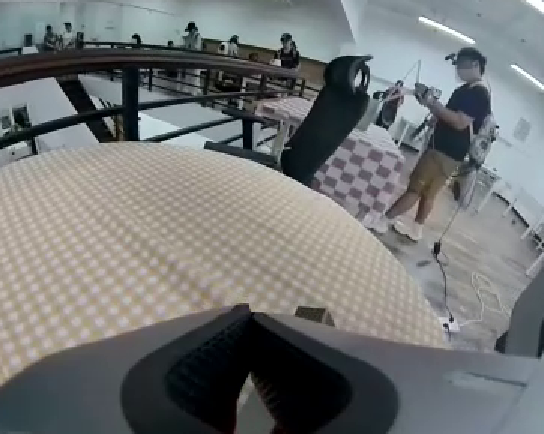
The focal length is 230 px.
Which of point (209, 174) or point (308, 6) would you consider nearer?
point (209, 174)

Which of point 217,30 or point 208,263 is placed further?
point 217,30

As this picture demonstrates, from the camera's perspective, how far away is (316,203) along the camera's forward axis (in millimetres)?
541

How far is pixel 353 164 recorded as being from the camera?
1401mm

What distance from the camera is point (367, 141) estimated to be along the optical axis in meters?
1.326

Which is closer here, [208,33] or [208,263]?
[208,263]

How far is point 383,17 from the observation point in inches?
168.74

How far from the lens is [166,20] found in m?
5.154

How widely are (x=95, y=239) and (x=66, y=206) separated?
114mm

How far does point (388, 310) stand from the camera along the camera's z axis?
1.124 feet

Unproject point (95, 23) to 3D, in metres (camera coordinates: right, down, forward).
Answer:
(-4.823, -5.374, 3.886)

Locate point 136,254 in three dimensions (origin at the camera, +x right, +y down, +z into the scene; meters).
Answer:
(-0.198, 0.058, 0.298)

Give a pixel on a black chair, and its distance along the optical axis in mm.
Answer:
(329, 110), 907 mm

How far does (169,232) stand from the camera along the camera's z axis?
0.352m

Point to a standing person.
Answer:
(454, 141)

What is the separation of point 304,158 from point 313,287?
2.468 feet

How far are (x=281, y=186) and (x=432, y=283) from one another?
81.95 inches

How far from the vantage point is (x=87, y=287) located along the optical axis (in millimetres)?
237

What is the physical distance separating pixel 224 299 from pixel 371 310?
0.741ft
